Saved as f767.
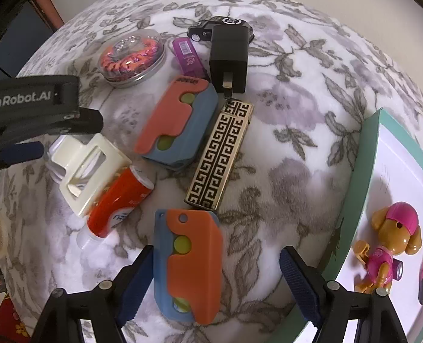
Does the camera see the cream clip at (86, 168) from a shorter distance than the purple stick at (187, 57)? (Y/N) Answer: Y
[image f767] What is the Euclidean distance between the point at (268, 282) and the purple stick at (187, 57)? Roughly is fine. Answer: 196 mm
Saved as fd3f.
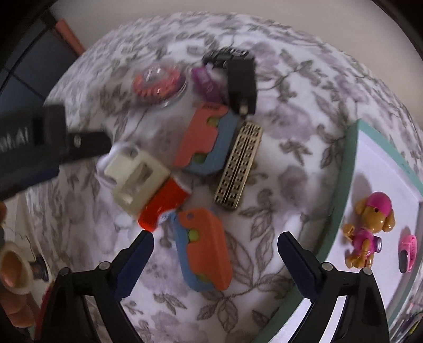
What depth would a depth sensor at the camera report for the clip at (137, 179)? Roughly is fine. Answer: 131 mm
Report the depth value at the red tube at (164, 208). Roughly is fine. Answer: 127 mm
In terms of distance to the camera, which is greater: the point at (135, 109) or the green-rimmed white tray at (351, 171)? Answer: the point at (135, 109)
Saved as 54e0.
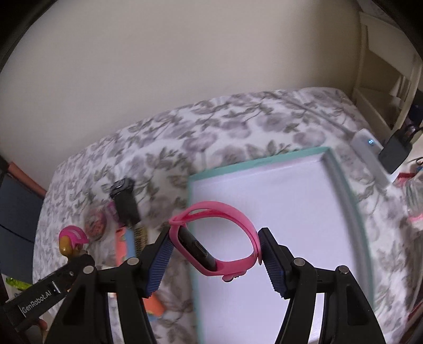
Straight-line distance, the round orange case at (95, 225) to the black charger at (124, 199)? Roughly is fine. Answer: 108 mm
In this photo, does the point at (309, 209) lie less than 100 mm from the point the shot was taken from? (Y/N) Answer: N
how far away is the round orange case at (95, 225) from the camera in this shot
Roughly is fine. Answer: 264 mm
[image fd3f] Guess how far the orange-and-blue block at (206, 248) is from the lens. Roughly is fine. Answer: 118 mm
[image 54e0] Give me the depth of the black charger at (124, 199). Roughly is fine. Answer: 253 mm
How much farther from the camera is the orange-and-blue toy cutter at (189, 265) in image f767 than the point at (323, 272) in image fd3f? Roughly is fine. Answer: 29 mm
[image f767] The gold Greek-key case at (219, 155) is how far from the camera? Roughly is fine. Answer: 115 mm
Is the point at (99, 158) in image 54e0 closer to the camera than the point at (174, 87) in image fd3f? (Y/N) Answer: N
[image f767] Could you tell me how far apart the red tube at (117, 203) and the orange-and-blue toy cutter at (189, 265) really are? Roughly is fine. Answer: 57 mm
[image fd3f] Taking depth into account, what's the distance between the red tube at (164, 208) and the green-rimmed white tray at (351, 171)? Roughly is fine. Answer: 166 mm
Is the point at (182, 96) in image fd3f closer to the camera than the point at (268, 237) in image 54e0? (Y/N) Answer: N
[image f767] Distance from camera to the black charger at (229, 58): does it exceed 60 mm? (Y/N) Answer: Y
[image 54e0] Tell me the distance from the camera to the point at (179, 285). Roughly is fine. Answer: 201 mm
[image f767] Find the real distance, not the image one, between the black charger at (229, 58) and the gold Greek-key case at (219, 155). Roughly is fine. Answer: 68 mm
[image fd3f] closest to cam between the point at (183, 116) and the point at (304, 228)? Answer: the point at (304, 228)
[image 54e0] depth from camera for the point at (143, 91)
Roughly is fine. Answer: 366 mm
